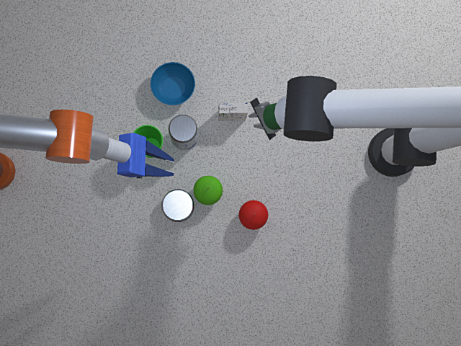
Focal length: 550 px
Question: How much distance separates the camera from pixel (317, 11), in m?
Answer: ~1.6 m.

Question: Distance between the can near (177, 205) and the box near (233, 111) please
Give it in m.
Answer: ~0.3 m.

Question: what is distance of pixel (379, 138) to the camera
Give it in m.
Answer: ~1.5 m.

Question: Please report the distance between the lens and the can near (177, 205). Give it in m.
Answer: ~1.4 m.

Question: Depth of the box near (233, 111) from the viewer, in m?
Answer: ~1.4 m.

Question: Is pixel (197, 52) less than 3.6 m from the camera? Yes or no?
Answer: Yes.

